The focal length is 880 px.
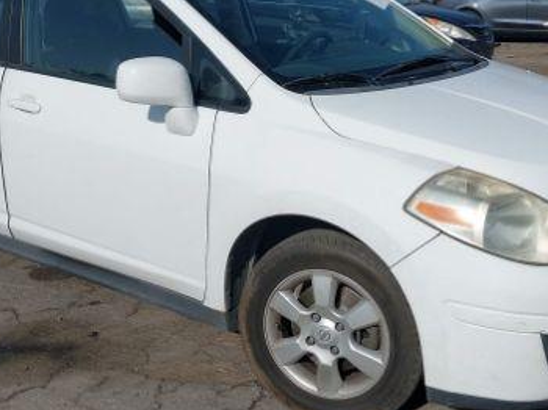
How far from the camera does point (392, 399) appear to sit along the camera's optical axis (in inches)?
118

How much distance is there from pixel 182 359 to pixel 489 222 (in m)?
1.55

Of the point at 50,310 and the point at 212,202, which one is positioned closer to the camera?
the point at 212,202

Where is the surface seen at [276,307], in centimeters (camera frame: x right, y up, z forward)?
(1, -36, 314)

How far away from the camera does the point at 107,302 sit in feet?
14.0

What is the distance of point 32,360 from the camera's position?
12.2 ft

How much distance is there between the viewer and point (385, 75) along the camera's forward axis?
348 centimetres

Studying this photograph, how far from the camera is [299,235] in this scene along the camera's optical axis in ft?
10.0

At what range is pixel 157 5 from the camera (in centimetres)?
345

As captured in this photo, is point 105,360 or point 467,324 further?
point 105,360

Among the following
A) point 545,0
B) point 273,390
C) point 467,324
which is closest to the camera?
point 467,324

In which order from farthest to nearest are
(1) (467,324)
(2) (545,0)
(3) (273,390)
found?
(2) (545,0)
(3) (273,390)
(1) (467,324)

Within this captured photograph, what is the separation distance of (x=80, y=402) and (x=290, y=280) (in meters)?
0.97

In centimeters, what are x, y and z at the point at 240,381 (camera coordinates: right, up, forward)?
(-13, -70, 352)

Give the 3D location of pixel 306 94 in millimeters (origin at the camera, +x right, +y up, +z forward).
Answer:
(114, 393, 3140)

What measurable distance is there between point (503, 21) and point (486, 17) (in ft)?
1.11

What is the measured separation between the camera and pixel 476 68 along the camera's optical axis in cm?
394

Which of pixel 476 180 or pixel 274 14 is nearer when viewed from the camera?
pixel 476 180

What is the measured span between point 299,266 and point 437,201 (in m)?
0.55

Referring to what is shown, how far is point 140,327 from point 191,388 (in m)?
0.64

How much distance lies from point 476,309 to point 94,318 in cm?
203

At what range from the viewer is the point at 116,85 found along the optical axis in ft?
10.8

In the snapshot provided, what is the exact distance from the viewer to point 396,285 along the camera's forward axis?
2.83 meters
